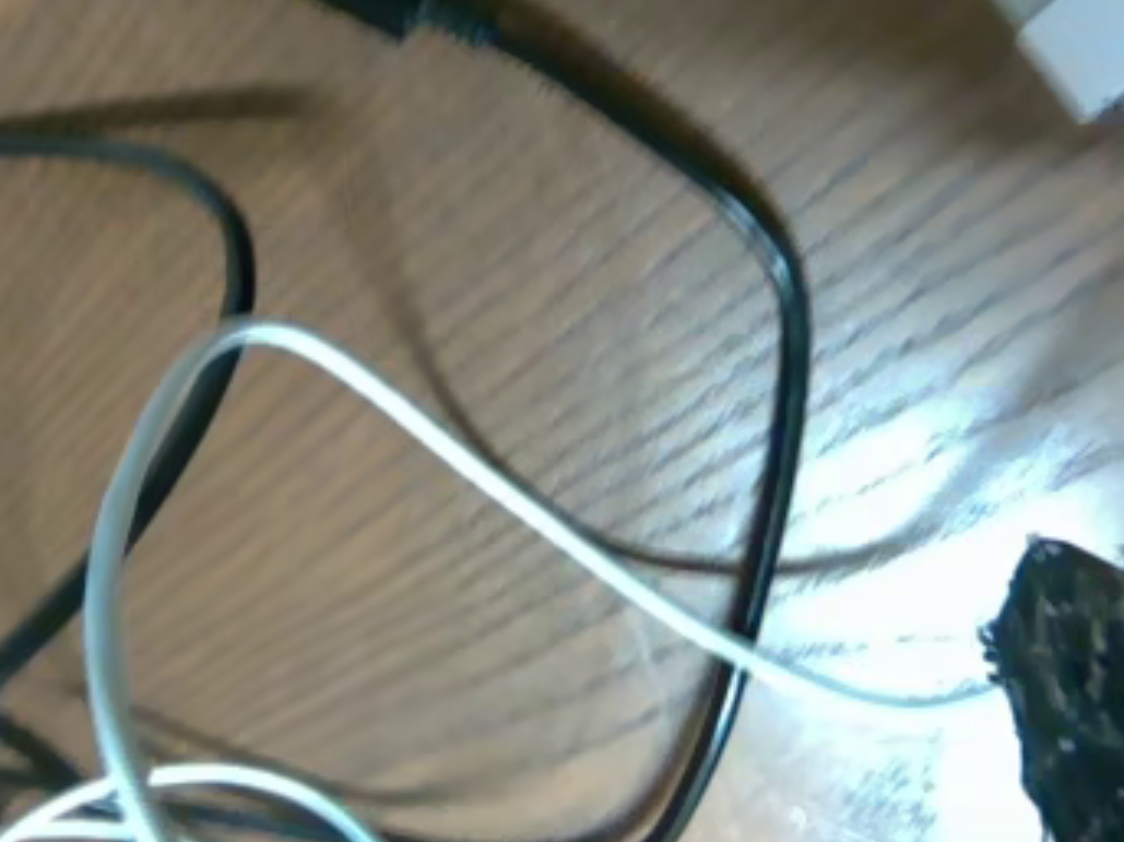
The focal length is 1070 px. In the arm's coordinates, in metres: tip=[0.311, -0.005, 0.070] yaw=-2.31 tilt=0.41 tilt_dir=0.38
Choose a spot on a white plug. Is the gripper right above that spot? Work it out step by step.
White plug: pixel (1109, 31)
Where the gripper would land: (631, 391)
Offset right in the picture ≈ 0.056 m
Offset up in the picture ≈ 0.056 m
Picture right, in the arm's axes = (cos(yaw), sin(yaw)) = (cos(-2.31), sin(-2.31)) = (-0.674, -0.739)
Picture up, in the arm's axes = (-sin(yaw), cos(yaw)) = (0.739, -0.674)
Move = offset right · picture right + offset up · picture up = 0.056 · (-0.674, -0.739) + 0.056 · (0.739, -0.674) = (0.004, -0.079) m
Goal = tip + move = (0.311, -0.005) + (0.004, -0.079) = (0.315, -0.084) m
Length of the move = √(0.004² + (-0.079)²) = 0.079 m
Lined up (within 0.02 m)? 0.079 ≥ 0.02, so no
